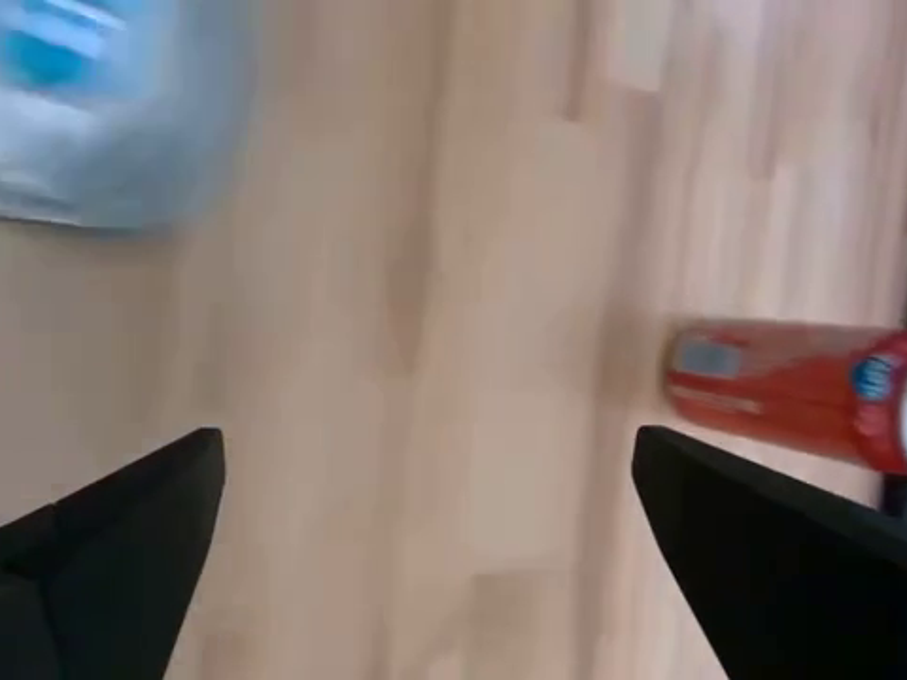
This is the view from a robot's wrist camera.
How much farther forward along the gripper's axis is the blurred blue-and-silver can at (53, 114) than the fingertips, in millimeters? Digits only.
121
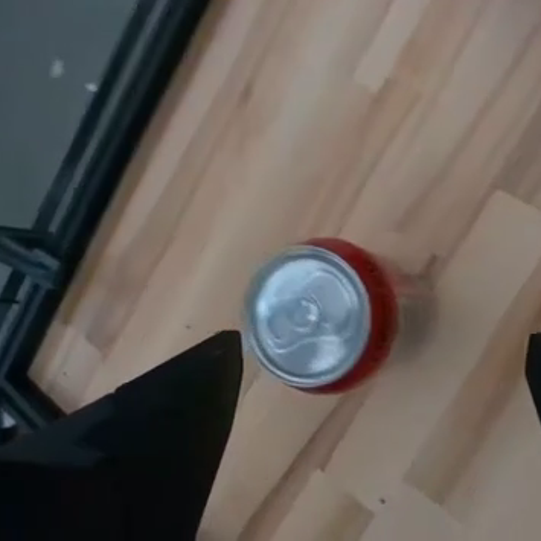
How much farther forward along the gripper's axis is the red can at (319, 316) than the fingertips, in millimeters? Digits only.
72
